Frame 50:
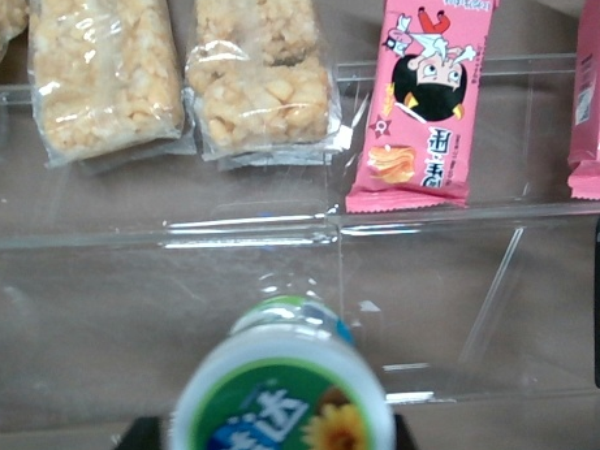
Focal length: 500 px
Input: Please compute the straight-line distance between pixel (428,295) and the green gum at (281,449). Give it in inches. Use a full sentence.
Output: Pixel (428,295) and the green gum at (281,449) are 7.5 in apart.
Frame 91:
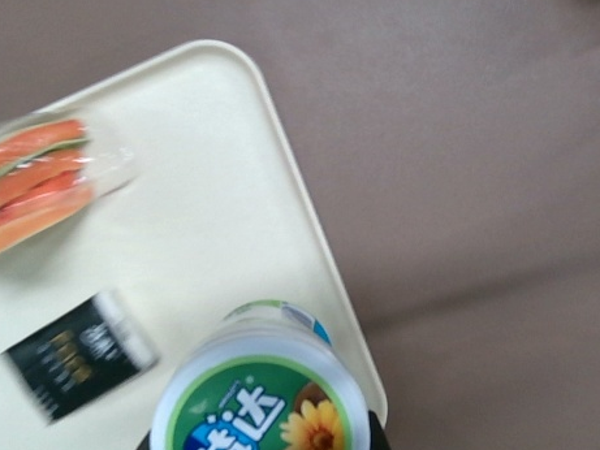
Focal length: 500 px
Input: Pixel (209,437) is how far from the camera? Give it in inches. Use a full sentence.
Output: Measured from the camera, pixel (209,437) is 4.7 in away.
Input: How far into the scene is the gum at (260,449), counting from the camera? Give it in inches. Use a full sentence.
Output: The gum at (260,449) appears at a camera distance of 4.7 in.
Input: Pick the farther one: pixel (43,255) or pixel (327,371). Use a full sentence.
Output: Of pixel (43,255) and pixel (327,371), the one sitting further away is pixel (43,255).
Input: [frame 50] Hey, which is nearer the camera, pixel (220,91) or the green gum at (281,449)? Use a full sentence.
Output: Between the green gum at (281,449) and pixel (220,91), the nearer to the camera turns out to be the green gum at (281,449).
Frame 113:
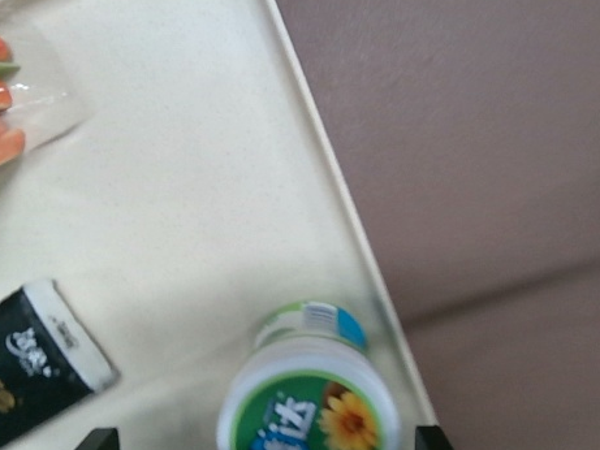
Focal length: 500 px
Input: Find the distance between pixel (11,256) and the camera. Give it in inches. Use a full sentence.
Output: Pixel (11,256) lies at roughly 9.0 in from the camera.
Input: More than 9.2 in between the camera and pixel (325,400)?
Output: No
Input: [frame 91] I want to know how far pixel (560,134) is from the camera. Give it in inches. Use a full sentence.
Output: From the lens, pixel (560,134) is about 11.4 in away.
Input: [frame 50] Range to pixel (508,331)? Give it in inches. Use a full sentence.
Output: The depth of pixel (508,331) is 11.4 in.
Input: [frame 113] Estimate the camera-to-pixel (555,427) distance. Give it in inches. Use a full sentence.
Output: Pixel (555,427) lies at roughly 8.8 in from the camera.
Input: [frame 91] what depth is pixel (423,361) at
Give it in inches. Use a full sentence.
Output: From the lens, pixel (423,361) is about 12.1 in away.
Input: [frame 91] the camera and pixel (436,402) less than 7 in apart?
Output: No
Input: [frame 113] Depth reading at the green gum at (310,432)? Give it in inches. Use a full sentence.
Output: Relative to the camera, the green gum at (310,432) sits at a depth of 6.0 in.
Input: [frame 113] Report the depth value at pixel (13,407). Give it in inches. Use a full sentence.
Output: The z-distance from the camera to pixel (13,407) is 8.2 in.
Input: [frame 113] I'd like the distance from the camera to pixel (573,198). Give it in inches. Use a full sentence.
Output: Along the camera's viewing axis, pixel (573,198) is 8.5 in out.
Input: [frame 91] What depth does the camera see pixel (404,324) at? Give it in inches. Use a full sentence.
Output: The distance between the lens and pixel (404,324) is 12.0 in.
